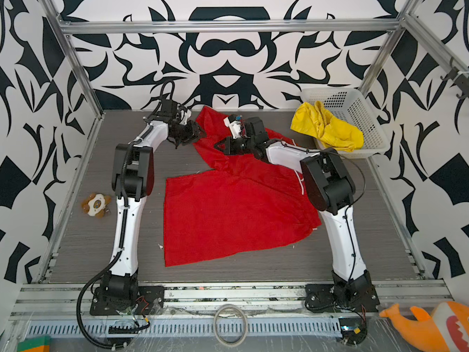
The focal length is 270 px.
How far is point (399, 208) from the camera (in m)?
0.97
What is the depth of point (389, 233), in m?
0.89
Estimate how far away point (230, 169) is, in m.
1.01
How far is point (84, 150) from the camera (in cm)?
117.0
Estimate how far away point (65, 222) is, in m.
0.92
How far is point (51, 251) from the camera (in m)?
0.89
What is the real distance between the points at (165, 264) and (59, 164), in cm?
52.9
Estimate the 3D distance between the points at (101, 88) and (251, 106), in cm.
68.7
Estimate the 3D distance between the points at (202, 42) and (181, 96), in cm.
29.3
